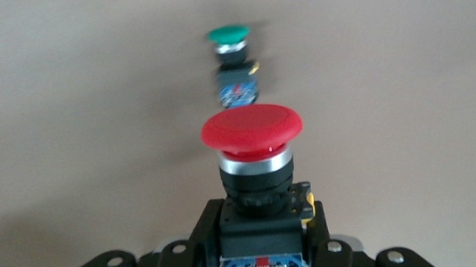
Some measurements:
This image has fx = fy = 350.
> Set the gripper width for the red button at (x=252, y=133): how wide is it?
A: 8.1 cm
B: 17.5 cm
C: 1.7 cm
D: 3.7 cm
D
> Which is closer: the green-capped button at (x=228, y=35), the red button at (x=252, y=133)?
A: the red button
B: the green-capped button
A
